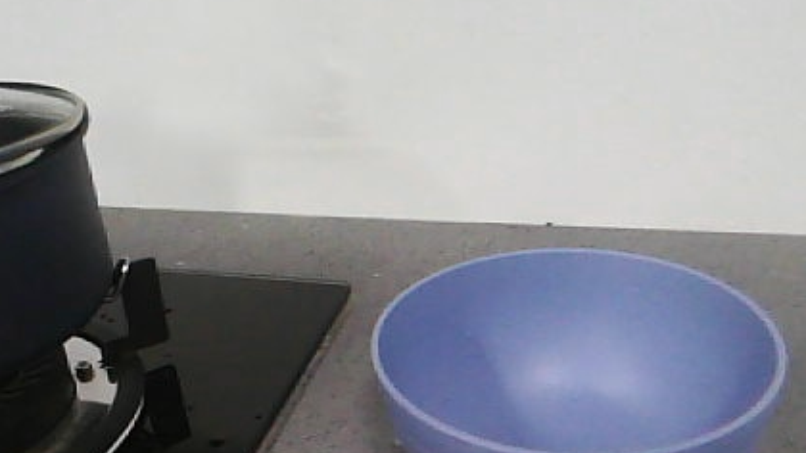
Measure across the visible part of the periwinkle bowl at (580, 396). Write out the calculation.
Physical size: about 12.7 cm
Edge pixels: (386, 399), (778, 399)
Size in the image = 778 - 386 = 392 px
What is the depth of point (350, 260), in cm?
59.7
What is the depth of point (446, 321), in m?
0.42
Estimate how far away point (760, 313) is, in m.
0.35
